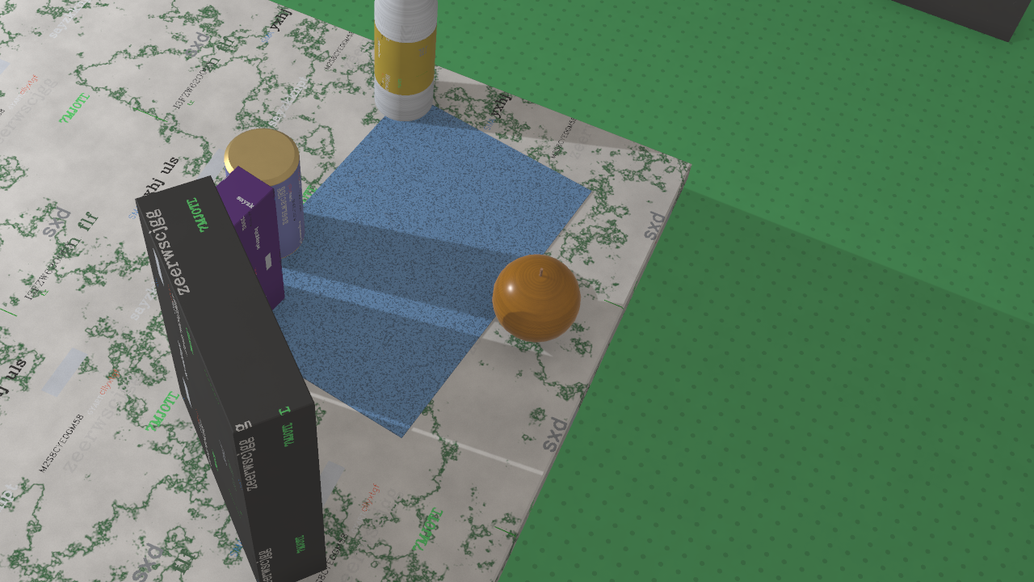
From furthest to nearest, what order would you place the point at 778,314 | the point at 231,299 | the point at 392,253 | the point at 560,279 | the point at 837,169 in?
1. the point at 837,169
2. the point at 778,314
3. the point at 392,253
4. the point at 560,279
5. the point at 231,299

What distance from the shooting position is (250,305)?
96.1cm

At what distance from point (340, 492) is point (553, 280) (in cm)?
26.4

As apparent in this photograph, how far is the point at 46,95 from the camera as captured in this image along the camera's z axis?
4.630 feet

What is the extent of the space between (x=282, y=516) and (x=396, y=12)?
508mm

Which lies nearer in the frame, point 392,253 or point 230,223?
point 230,223

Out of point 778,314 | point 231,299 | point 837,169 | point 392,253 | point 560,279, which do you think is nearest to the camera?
point 231,299

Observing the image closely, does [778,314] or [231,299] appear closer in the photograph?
[231,299]

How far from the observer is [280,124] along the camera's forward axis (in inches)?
55.75

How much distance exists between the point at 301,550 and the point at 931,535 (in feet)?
4.587

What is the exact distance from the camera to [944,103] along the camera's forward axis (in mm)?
2734

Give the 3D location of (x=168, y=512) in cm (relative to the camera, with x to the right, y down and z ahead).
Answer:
(-29.3, 18.6, 117.8)

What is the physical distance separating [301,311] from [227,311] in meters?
0.340

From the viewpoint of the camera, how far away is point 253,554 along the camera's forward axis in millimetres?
1086

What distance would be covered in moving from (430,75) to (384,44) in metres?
0.067

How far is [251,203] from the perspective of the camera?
1152 mm

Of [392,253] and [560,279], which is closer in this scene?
[560,279]

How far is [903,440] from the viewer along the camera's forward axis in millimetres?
2311

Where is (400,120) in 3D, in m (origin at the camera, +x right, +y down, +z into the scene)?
(-0.119, -0.173, 1.430)

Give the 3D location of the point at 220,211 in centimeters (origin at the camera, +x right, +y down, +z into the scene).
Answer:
(-21.1, -5.7, 100.2)

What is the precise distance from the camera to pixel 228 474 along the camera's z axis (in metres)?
1.052

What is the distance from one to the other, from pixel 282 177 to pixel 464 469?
0.987 feet

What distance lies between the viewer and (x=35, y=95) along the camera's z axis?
4.626ft
